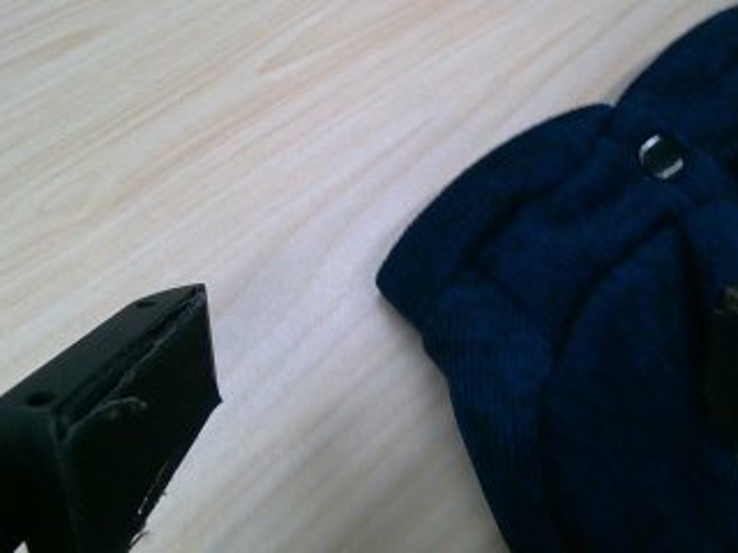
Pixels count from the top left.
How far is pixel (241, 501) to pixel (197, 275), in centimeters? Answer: 6.4 centimeters
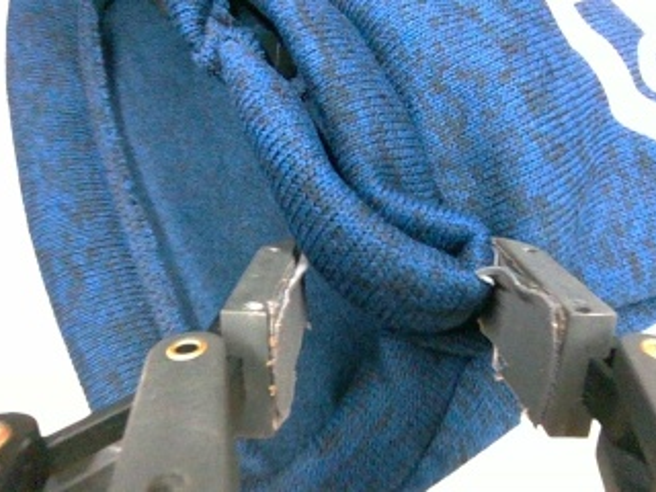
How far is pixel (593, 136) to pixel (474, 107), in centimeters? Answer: 3.5 centimeters
